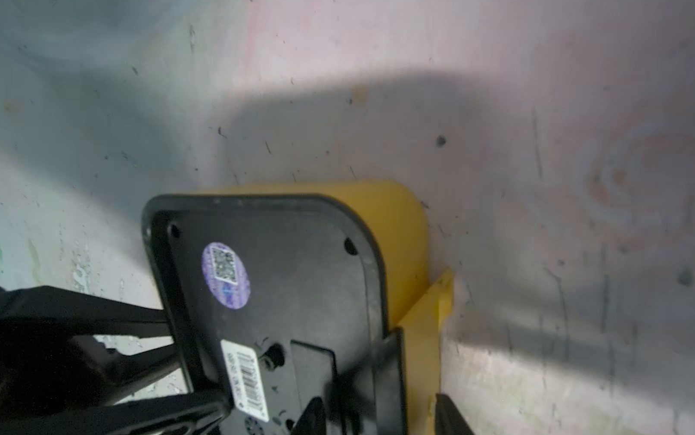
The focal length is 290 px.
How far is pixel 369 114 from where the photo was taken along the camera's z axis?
10.6cm

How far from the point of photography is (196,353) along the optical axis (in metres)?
0.124

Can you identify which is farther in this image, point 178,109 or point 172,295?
point 178,109

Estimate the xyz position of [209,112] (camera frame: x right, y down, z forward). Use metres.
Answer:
(-0.064, -0.045, 0.147)

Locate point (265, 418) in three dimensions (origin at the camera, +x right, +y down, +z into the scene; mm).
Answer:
(-31, 73, 110)

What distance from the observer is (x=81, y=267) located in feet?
0.863

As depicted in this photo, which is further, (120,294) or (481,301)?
(120,294)

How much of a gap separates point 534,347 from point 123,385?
187 mm

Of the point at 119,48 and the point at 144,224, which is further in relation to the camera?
the point at 119,48

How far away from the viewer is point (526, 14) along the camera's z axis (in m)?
0.078

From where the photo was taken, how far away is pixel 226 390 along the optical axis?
120 mm

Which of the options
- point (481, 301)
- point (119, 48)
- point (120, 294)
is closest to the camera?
point (481, 301)

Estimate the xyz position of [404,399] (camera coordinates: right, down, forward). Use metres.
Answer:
(0.016, 0.048, 0.077)

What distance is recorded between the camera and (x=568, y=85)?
76 millimetres

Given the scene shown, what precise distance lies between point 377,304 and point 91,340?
0.151 metres

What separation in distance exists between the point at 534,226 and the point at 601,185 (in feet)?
0.064

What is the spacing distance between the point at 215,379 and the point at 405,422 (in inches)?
3.34

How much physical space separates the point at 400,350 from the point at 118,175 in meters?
0.209

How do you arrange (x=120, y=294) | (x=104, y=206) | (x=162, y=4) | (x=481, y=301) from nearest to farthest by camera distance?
(x=481, y=301) → (x=162, y=4) → (x=104, y=206) → (x=120, y=294)

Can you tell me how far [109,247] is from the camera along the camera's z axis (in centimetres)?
22.9

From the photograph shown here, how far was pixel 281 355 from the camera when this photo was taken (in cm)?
10.1

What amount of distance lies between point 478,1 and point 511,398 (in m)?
0.122

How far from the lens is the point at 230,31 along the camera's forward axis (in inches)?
5.11
